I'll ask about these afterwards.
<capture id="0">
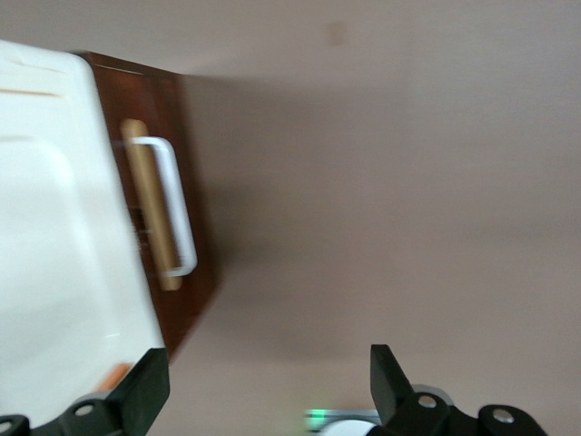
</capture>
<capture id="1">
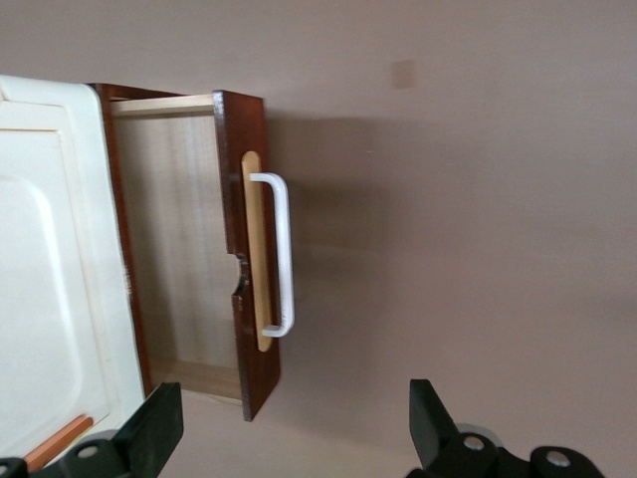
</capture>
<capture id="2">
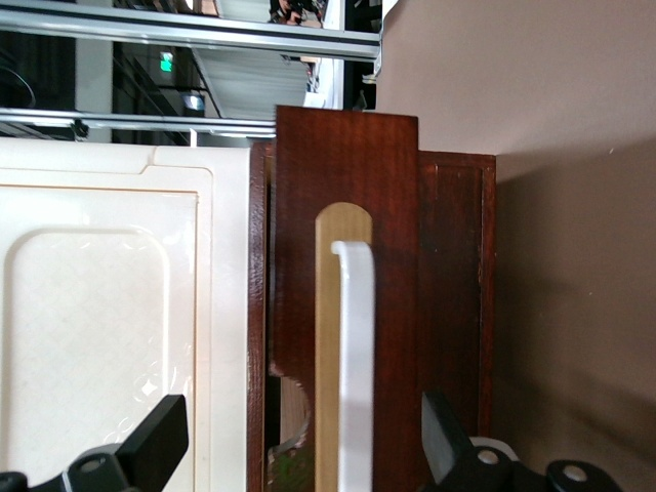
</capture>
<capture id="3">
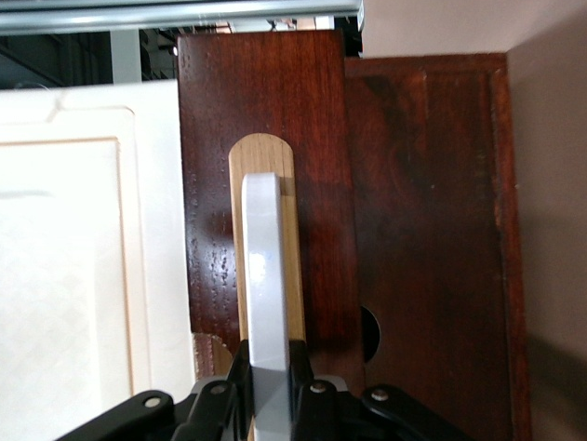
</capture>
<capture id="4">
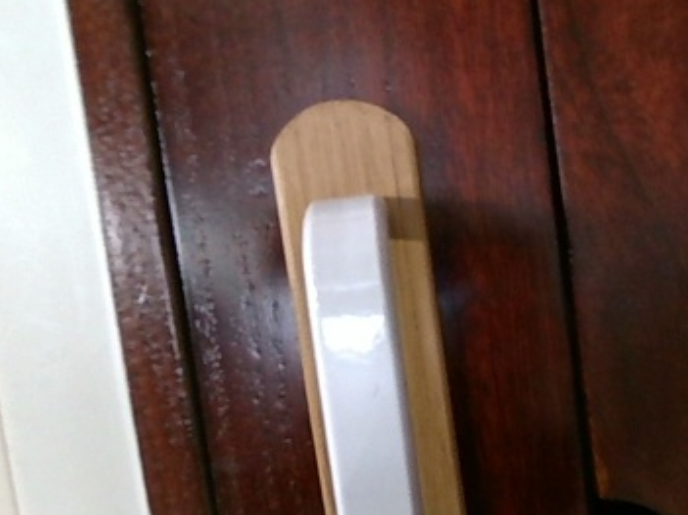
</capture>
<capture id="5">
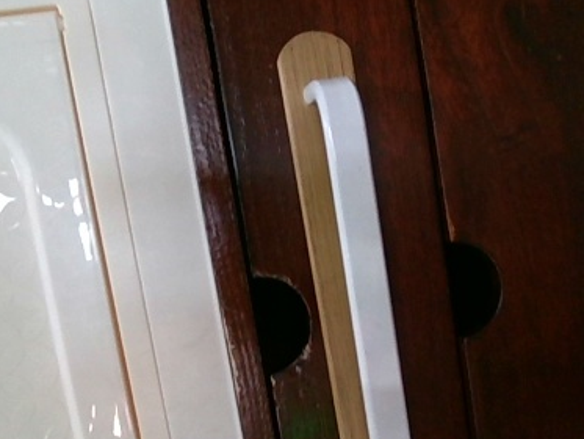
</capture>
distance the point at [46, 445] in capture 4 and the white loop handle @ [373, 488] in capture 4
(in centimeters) 8.0 cm
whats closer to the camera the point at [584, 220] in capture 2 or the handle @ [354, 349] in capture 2 the handle @ [354, 349] in capture 2
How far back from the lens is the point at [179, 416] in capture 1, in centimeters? 14.8 cm
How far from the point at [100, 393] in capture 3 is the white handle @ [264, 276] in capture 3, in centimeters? 16.9 cm
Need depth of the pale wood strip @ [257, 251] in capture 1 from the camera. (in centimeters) 38.3 cm
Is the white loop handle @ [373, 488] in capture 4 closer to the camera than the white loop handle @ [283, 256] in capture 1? yes
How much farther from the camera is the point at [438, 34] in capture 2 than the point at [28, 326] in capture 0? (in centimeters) 21.0 cm
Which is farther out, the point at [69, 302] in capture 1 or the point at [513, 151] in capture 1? the point at [513, 151] in capture 1
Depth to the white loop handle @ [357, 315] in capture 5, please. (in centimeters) 21.1 cm
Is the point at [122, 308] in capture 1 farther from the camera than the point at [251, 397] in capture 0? no
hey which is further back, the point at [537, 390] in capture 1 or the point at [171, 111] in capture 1 the point at [537, 390] in capture 1
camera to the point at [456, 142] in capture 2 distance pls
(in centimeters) 40.9 cm
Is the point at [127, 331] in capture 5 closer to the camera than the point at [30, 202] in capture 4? no
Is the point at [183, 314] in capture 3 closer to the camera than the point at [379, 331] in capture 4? no
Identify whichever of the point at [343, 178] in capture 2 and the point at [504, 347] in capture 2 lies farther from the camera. the point at [504, 347] in capture 2
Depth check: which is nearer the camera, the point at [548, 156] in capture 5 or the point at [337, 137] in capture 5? the point at [337, 137] in capture 5
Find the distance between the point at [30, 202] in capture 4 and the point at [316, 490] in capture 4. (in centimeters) 8.5 cm
